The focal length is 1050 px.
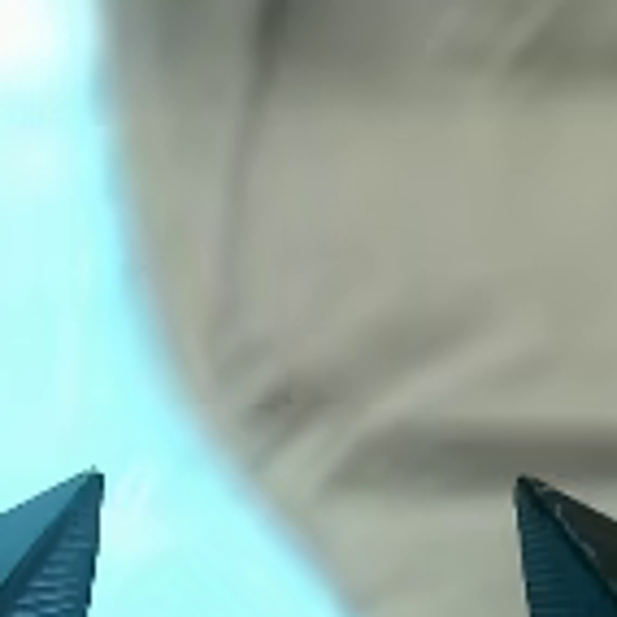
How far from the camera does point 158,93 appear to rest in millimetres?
195

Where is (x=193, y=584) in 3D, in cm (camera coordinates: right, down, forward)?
(-3.3, 8.0, 29.9)

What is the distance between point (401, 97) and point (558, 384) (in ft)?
0.319

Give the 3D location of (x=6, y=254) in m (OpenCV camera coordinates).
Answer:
(-0.061, -0.011, 0.213)

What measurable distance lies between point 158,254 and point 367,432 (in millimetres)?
79

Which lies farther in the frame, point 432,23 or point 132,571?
point 132,571

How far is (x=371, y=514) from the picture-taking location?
289 mm

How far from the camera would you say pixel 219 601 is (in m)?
0.307

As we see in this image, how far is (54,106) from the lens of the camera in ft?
0.634

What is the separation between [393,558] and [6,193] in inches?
6.35

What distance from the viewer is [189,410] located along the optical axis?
0.824 feet

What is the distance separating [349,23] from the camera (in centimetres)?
19.3

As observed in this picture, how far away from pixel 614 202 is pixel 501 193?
0.088 ft

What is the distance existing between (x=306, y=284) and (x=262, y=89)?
0.049 meters

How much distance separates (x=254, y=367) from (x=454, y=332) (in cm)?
4.8

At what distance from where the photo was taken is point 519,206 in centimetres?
22.4

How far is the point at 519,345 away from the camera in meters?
0.253

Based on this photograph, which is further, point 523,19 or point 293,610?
point 293,610

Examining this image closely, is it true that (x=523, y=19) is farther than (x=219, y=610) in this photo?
No

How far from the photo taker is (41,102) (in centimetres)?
19.2

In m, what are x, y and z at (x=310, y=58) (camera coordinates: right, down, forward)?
(0.000, -0.046, 0.196)
